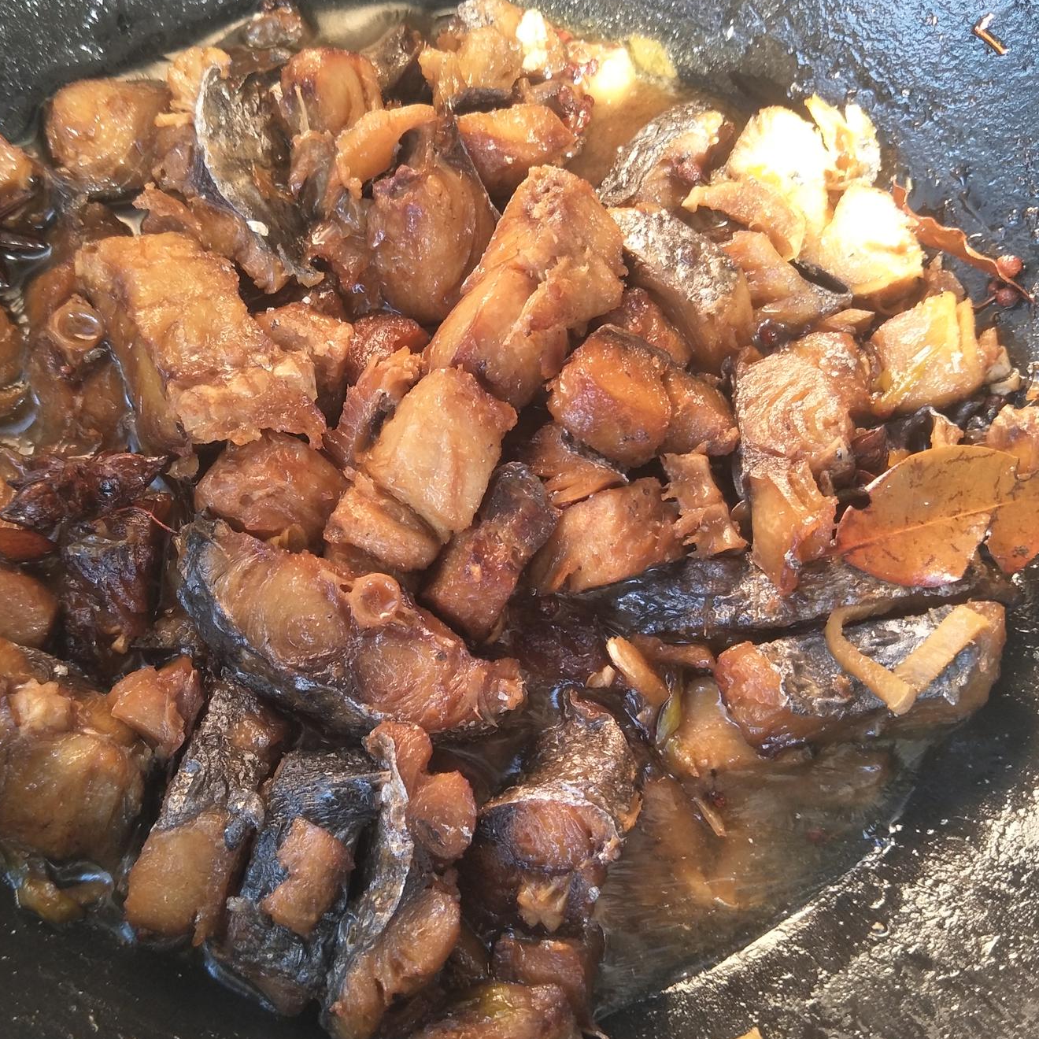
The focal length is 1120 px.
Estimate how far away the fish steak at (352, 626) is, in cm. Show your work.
Endpoints: (178, 589), (523, 701)
True size ≈ 6.7 cm
Apparent size = √((523 - 178)² + (701 - 589)²) = 363 px
Distance = focal length × true size / apparent size = 1120 × 6.7 / 363 = 20.7 cm
